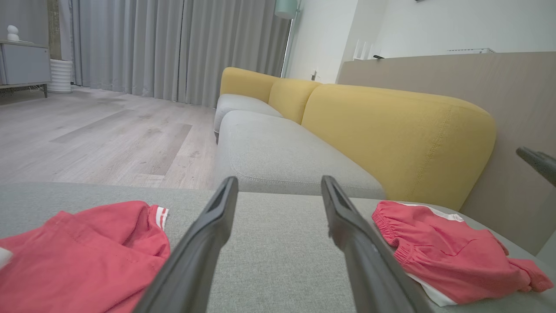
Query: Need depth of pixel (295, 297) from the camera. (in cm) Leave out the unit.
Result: 21.7
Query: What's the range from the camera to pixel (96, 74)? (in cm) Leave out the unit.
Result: 285.5
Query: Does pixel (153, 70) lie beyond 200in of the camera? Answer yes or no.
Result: no
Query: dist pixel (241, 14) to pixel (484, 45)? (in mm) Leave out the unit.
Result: 3037
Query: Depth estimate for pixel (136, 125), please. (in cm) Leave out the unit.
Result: 179.9
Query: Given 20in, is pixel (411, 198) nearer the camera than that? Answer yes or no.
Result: no
